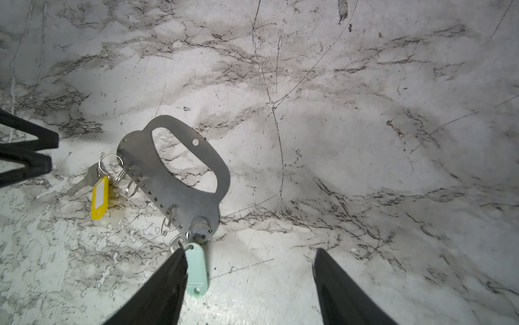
Left/right offset of the yellow tag at (x=99, y=196) with respect to the end effector?
[A] right by 0.164 metres
[B] left by 0.164 metres
Answer: [B]
Should the jaws be shifted right to match up with the teal tag at (x=196, y=270)?
[A] Yes
[B] No
Answer: [B]
Work out how far the teal tag at (x=196, y=270) is from the camera's viewpoint.
[A] 0.097 metres
[B] 0.562 metres
[C] 0.313 metres
[D] 0.175 metres
Answer: [D]
How deep is the yellow tag at (x=99, y=196) relative to the fingertips, in the gripper's pointing direction?
[A] 0.271 metres
[B] 0.163 metres
[C] 0.098 metres
[D] 0.059 metres
Answer: [C]
